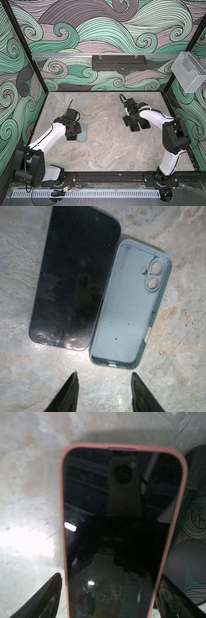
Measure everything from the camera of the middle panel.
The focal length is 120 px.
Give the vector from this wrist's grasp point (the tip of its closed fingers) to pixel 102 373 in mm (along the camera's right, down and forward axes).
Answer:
(0, 35, 73)

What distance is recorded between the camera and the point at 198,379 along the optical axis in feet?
0.670

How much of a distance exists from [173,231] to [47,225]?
0.152 m

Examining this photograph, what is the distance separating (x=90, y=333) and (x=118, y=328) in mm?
41

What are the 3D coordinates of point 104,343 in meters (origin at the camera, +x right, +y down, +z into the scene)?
(0.001, 0.045, 0.157)

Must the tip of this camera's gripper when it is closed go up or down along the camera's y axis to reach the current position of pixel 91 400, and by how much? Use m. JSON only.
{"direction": "down", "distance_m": 0.075}

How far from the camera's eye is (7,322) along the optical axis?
131 mm

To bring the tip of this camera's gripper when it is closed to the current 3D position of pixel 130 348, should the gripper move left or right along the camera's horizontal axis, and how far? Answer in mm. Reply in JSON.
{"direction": "right", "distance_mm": 39}

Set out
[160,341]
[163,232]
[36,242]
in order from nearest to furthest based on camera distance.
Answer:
[36,242] < [163,232] < [160,341]

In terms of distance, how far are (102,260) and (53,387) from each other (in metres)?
0.167

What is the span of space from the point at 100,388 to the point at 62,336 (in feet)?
0.316

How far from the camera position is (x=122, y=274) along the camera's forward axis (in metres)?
0.147

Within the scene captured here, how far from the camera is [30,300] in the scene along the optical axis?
0.435 ft

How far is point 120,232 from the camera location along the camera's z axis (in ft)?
0.423

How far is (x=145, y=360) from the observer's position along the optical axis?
0.176 m

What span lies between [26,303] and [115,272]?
4.36 inches

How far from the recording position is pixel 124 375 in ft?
0.568

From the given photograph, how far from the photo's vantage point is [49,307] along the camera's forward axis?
13.0 cm

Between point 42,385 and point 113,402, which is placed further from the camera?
point 113,402

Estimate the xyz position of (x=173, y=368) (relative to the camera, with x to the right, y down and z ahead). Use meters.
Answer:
(0.118, 0.093, 0.189)

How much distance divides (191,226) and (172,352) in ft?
0.549

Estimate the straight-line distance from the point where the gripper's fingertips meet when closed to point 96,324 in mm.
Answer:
68

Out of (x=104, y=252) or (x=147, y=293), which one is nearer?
(x=104, y=252)

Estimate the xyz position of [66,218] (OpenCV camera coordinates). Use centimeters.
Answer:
(-3.7, -8.5, 11.8)

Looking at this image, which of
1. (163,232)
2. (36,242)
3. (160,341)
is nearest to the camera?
(36,242)

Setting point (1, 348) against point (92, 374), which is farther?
point (92, 374)

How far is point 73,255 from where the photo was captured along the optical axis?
126 mm
